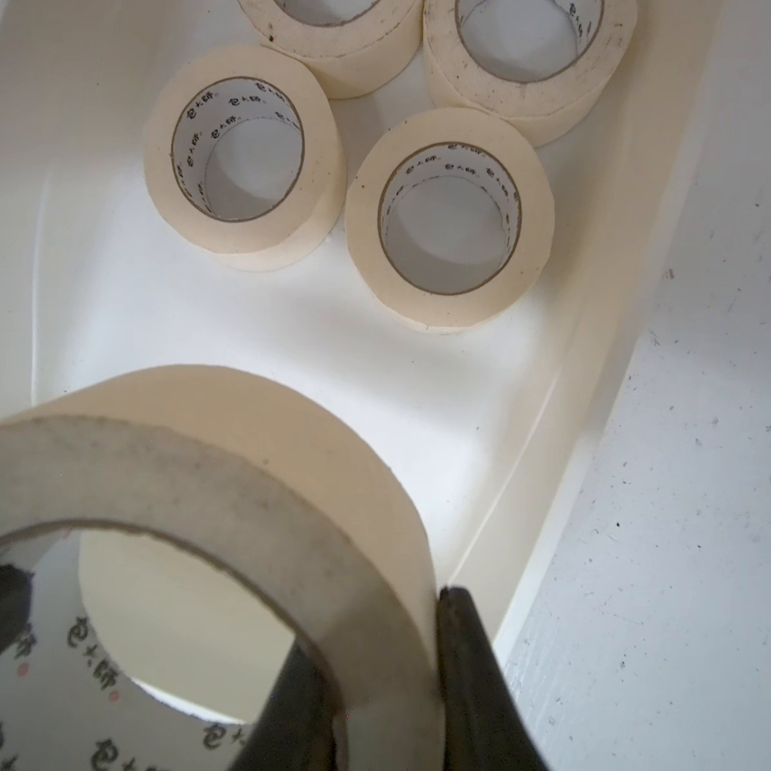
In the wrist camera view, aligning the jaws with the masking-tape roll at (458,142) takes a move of 0.04 m to the right and 0.09 m up.
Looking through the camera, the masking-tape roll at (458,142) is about 0.25 m away.
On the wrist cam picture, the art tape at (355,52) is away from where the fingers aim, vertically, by 0.13 m up.
